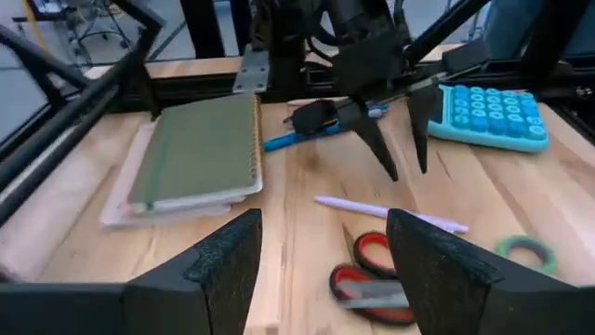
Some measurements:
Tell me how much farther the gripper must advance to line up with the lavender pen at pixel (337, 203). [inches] Around 7.1 inches forward.
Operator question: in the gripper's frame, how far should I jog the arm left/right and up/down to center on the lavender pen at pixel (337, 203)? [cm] Move 2.8 centimeters to the right and 8.0 centimeters down.
